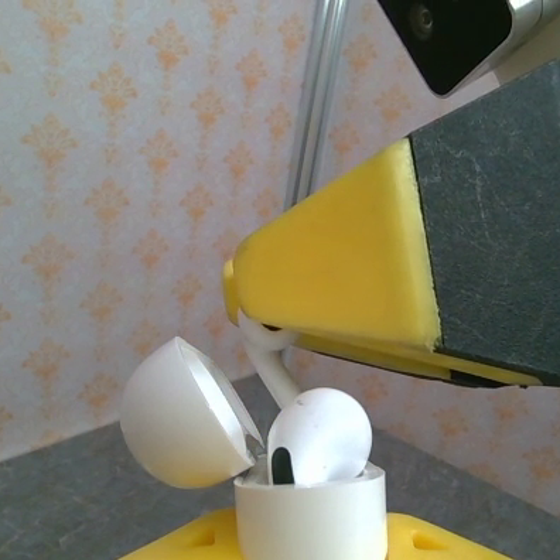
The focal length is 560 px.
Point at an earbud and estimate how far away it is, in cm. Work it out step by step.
Location: (321, 434)
Edge pixels: (267, 436), (371, 436)
Span in the image = 371 - 267 = 104 px
True span ≈ 1.7 cm
Depth = focal length × true span / span in the image = 560 × 1.7 / 104 = 9.2 cm
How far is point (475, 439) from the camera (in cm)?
81.9
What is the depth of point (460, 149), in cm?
9.1
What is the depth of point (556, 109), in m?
0.094
